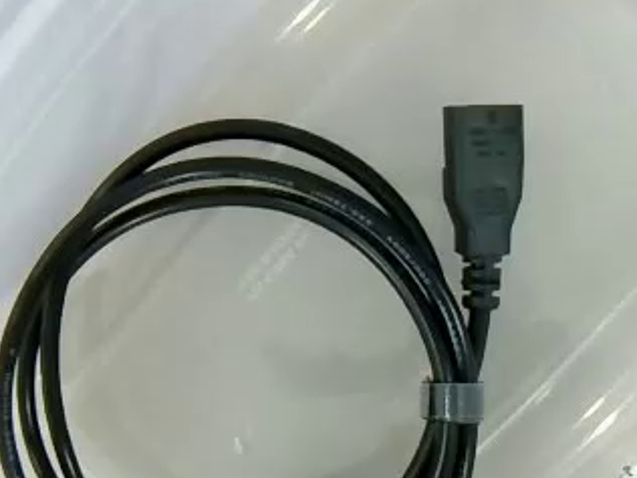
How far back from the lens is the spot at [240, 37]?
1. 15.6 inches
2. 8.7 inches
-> 2. 8.7 inches
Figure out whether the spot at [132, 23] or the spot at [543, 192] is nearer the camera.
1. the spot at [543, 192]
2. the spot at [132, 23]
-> 2. the spot at [132, 23]
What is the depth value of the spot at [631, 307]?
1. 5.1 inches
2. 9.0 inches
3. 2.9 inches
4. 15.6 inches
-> 2. 9.0 inches
